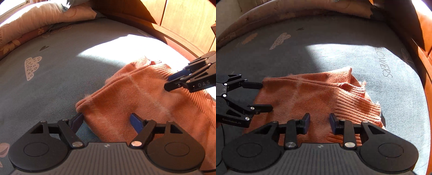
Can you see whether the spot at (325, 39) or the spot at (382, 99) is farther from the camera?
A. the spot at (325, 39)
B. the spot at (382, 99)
A
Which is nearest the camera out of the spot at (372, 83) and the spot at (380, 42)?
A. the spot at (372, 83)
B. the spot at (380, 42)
A
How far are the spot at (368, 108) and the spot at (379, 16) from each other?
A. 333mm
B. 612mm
B
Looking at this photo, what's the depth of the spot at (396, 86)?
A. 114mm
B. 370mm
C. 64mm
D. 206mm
D
